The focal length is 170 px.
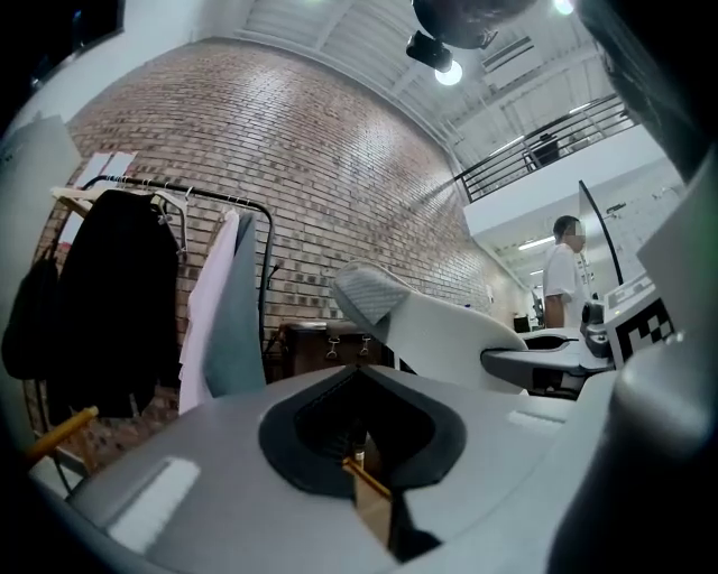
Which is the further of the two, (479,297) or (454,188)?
(454,188)

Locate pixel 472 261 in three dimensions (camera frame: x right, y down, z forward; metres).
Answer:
(1.879, -0.362, 2.489)

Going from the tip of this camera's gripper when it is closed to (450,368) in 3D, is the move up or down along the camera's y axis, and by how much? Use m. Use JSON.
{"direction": "down", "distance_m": 0.055}

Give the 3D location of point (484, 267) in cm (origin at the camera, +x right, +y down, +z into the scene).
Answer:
(241.5, -31.4, 284.2)

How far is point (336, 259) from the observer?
3.381 ft

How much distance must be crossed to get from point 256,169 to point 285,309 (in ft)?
2.89

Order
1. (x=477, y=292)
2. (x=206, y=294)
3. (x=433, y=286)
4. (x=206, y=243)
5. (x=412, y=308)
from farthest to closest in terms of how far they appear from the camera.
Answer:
1. (x=477, y=292)
2. (x=433, y=286)
3. (x=206, y=243)
4. (x=206, y=294)
5. (x=412, y=308)

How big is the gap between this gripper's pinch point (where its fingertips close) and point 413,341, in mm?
125

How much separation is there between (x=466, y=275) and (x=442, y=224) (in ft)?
2.57

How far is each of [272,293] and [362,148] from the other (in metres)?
1.70

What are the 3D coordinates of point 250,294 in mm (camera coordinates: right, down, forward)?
(-250, 25, 351)

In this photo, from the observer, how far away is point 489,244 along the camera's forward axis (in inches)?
121.25

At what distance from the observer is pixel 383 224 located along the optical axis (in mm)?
1359

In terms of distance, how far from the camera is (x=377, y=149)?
65.06 inches

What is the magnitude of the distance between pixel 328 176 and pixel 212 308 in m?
1.22

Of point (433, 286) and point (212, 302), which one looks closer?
point (212, 302)

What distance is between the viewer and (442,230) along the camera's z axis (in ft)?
6.63

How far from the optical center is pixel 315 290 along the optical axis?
0.91 metres

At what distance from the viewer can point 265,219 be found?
82.7 centimetres

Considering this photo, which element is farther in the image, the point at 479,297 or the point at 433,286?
the point at 479,297

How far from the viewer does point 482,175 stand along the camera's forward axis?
3.17 m

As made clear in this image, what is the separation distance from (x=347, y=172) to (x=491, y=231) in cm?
288.4

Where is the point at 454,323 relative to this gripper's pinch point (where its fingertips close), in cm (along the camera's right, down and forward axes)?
(10.5, -0.6, 7.3)

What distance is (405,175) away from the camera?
6.045 ft

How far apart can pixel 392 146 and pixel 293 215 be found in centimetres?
193.8

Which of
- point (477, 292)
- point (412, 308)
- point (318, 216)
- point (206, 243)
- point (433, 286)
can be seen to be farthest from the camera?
point (477, 292)

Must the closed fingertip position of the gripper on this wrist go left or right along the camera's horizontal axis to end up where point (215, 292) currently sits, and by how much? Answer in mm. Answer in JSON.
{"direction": "left", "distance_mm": 320}
